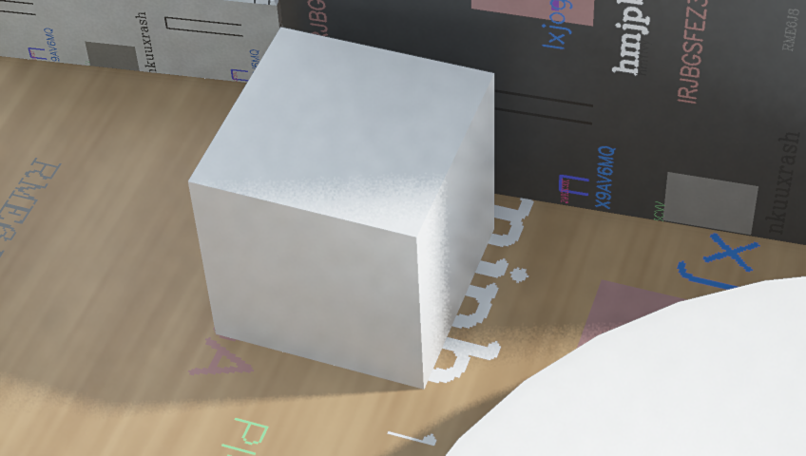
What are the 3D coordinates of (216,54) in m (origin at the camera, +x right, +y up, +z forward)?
(-0.048, 0.044, 0.460)

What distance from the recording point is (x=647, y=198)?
423mm

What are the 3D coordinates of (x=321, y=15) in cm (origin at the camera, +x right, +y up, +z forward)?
(-1.8, 4.8, 40.7)

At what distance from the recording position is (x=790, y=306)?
15.05 inches

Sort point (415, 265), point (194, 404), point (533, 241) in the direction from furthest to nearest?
point (533, 241)
point (194, 404)
point (415, 265)

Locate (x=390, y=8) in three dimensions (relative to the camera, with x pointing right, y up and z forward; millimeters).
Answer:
(-3, 49, 400)

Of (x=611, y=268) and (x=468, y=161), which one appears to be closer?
(x=468, y=161)

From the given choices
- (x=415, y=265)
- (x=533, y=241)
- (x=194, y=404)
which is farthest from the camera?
(x=533, y=241)

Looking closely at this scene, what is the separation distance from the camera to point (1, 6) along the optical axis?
18.19 inches

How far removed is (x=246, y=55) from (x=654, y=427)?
0.152m

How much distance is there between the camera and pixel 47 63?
0.475 m

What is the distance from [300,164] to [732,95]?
0.096 metres

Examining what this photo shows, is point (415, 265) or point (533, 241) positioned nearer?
point (415, 265)

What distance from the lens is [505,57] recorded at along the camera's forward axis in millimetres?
402

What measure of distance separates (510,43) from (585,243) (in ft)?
0.181

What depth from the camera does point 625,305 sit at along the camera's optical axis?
41.2 centimetres

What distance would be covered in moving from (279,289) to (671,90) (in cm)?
9.6

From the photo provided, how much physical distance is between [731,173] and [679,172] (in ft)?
0.039

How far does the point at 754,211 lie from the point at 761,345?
0.157 ft

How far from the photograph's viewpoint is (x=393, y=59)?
39.6 cm

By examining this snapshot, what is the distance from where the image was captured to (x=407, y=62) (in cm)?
39.5

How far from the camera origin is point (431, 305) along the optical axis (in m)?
0.386
